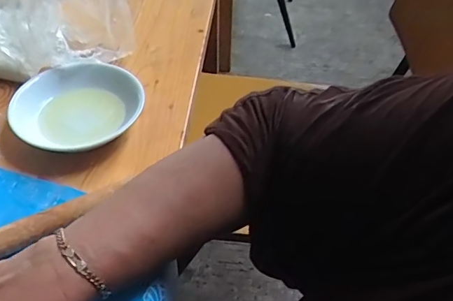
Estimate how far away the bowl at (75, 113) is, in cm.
48.2
